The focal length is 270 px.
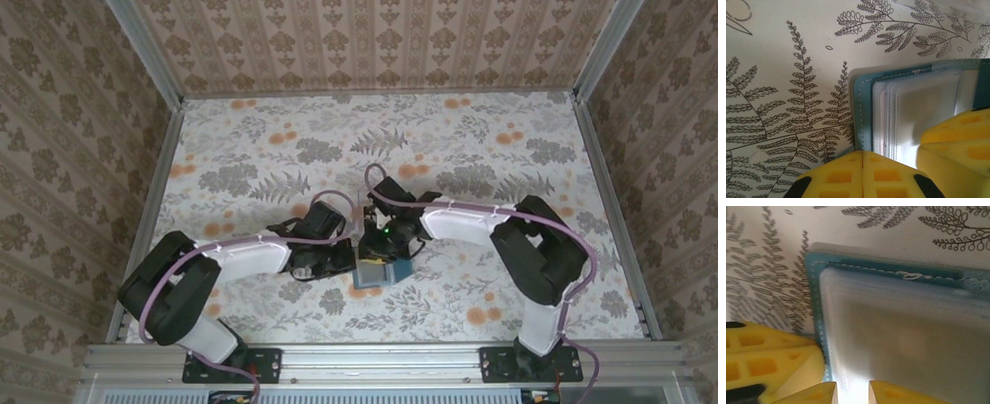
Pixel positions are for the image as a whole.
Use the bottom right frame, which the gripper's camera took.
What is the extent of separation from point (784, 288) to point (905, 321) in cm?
6.1

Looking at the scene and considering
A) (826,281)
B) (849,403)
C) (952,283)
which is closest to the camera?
(952,283)

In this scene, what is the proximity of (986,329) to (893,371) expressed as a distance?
4.0 centimetres

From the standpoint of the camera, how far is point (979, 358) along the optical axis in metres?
0.083

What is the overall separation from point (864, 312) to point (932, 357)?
0.028 meters

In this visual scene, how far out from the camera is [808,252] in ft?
0.345

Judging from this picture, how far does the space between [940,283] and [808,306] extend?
0.202 ft

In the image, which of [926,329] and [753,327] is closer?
[926,329]

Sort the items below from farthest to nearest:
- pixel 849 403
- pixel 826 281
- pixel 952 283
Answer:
1. pixel 849 403
2. pixel 826 281
3. pixel 952 283

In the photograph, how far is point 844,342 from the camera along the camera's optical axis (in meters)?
0.113

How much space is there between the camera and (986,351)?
0.081m

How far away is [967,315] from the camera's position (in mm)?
80

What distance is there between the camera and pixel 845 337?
111 mm

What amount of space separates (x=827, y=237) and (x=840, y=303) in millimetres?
26

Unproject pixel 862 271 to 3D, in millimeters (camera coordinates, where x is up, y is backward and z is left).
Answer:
(12, -95, -2)

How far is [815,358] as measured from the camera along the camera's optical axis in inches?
4.46

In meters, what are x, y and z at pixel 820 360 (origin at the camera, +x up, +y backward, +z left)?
(-0.024, -0.118, 0.017)

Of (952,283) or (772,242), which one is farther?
(772,242)

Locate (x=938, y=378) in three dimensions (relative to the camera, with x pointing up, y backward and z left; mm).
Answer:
(-26, -95, -28)

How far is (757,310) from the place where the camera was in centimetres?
14.3

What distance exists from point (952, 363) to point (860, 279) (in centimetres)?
4.2

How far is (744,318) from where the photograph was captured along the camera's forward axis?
0.508 feet
